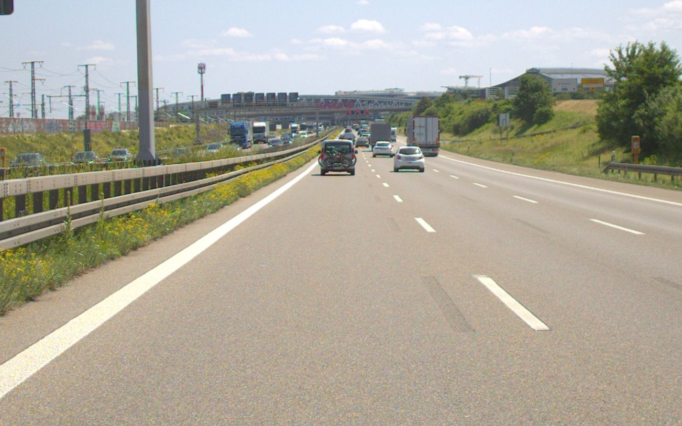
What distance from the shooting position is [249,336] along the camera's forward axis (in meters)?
14.9

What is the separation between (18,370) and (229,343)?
7.37ft

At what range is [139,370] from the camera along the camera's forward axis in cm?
1250

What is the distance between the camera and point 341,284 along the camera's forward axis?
2032cm

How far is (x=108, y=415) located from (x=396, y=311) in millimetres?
7139

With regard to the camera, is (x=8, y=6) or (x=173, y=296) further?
(x=8, y=6)

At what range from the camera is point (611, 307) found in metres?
17.6

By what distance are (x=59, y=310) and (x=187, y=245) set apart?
35.5ft

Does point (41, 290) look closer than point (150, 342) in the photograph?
No

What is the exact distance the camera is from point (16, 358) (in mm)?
13043

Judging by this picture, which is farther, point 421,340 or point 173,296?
point 173,296

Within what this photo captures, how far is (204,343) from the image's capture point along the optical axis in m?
14.4

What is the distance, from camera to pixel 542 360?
1320 cm

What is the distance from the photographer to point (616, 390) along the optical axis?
11.6 metres

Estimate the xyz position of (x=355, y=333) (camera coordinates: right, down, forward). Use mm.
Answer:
(126, 1004, 15054)

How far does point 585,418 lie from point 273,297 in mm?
8570

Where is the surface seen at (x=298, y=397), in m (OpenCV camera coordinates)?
(-0.26, 1.14, 11.19)

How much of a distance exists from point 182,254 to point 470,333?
11.5 meters

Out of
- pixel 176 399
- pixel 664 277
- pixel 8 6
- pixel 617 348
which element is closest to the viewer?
pixel 176 399

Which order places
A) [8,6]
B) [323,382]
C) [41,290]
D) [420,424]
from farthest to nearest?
1. [8,6]
2. [41,290]
3. [323,382]
4. [420,424]

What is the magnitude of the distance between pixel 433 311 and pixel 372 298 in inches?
60.5

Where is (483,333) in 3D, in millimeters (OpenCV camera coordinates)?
(1203, 1012, 15176)

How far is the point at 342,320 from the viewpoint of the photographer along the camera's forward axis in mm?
16200
